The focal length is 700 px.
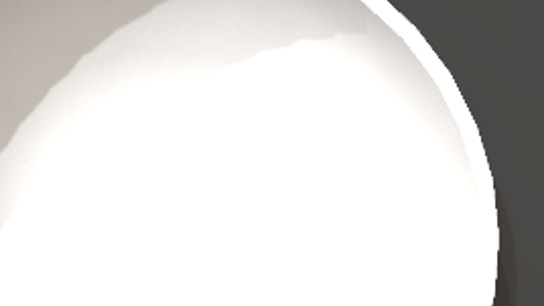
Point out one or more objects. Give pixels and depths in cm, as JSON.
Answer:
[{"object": "bowl", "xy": [167, 232], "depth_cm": 16.5}]

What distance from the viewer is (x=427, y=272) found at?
0.15 meters

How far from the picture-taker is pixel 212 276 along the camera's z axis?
0.549 feet

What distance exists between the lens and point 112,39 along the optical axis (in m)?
0.15

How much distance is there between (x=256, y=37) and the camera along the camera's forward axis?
0.16 meters

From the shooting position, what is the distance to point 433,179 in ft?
0.50
